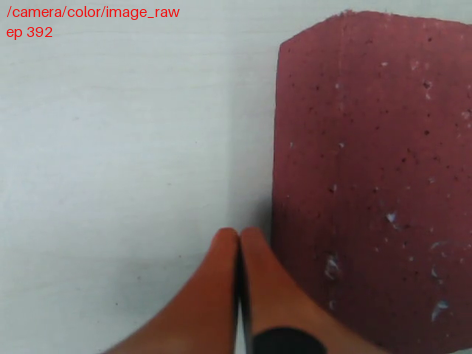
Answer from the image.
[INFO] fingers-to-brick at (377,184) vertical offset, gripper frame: 1 inch up.
